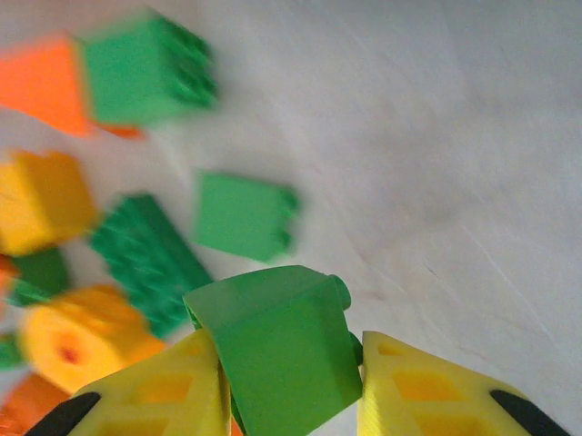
Let's figure out how wide the small green brick at [245, 213] is. (Unit: centimetres) Roughly is fine. Tell me briefly. Around 4 cm across.
What's the camera depth reading for the small green brick at [245, 213]? (Unit: centimetres) Roughly is fine. Tell me briefly. Maybe 14 cm.
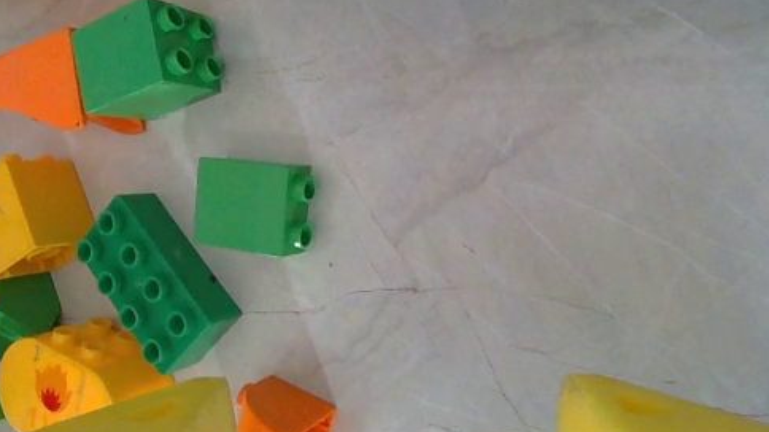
Let's figure out how wide the green brick at [148, 61] is. (Unit: centimetres) Roughly is fine. Tell me briefly. Around 5 cm across.
What's the camera depth reading for the small yellow studded brick at [70, 370]? (Unit: centimetres) Roughly is fine. Tell me briefly. Maybe 23 cm.
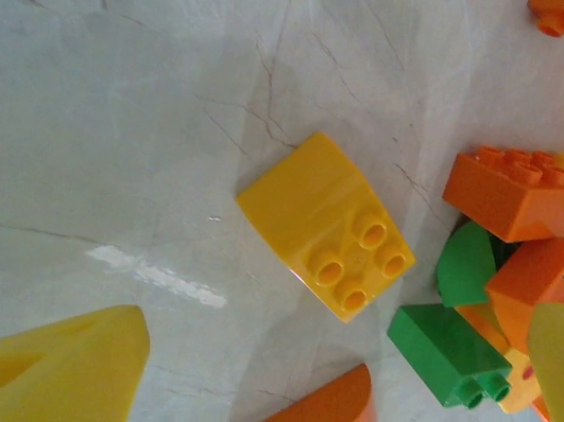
Let's figure out how wide the yellow block at [314, 209] is. (Unit: centimetres) Roughly is fine. Tell me briefly. Around 3 cm across.
What's the camera depth reading for the green block at [459, 366]? (Unit: centimetres) Roughly is fine. Tell me briefly. Maybe 15 cm.
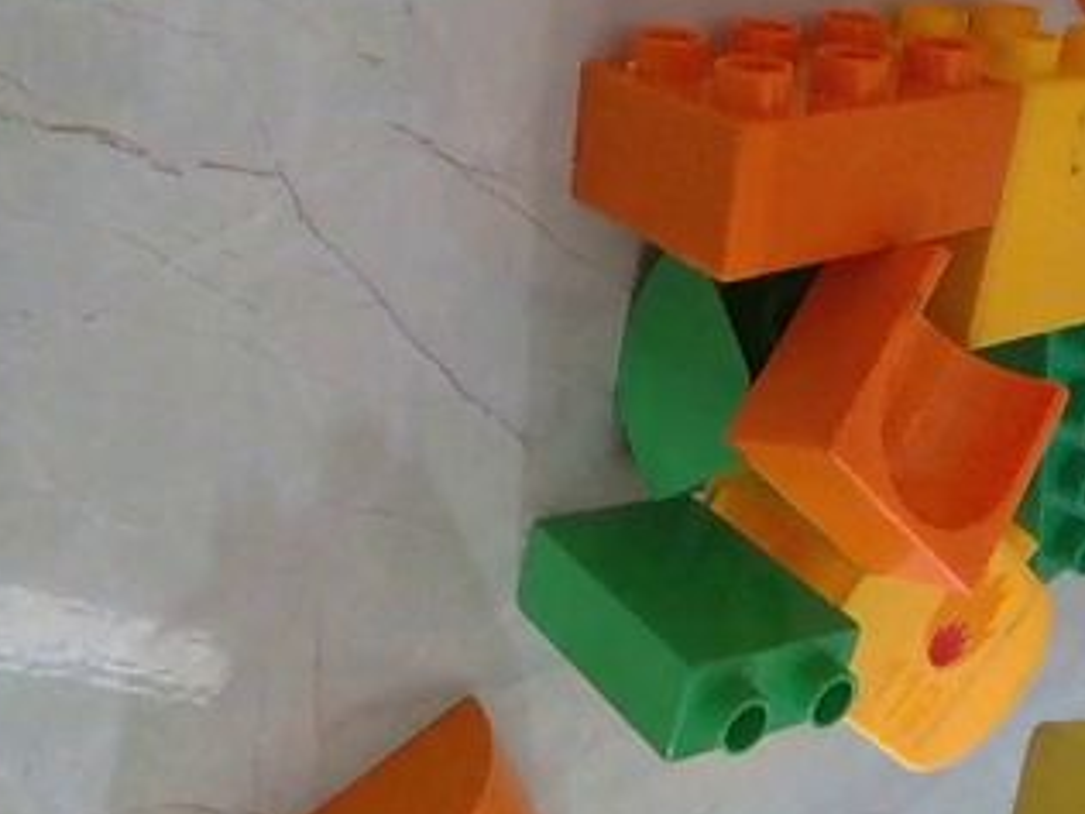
Let's figure out how wide the green lego at [712, 650] is. (Unit: centimetres) Roughly is fine. Tell me briefly. Around 5 cm across.
What's the camera depth reading for the green lego at [712, 650]? (Unit: centimetres) Roughly is fine. Tell me briefly. Maybe 18 cm.
